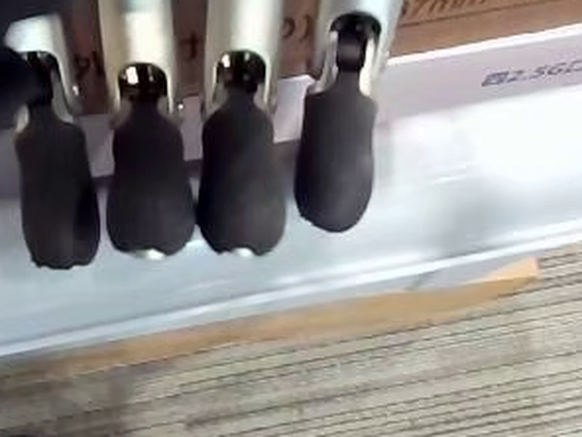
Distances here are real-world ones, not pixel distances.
d(pixel (x=189, y=420), pixel (x=213, y=162)) - 489 millimeters
estimated depth of pixel (x=213, y=162) - 106 millimeters
camera depth of pixel (x=191, y=270) - 134 millimeters
real distance pixel (x=331, y=414) to pixel (x=553, y=158) - 470 millimeters
pixel (x=331, y=414) camera range - 574 millimeters
range to pixel (x=427, y=406) - 591 millimeters
farthest of pixel (x=136, y=219) and pixel (x=189, y=420) - pixel (x=189, y=420)
